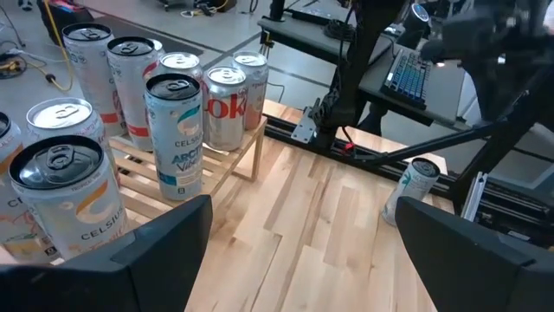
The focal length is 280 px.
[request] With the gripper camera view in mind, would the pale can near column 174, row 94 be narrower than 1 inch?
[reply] no
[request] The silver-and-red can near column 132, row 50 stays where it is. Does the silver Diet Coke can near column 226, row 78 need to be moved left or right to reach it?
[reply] left
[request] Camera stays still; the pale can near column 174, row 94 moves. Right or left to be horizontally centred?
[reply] right
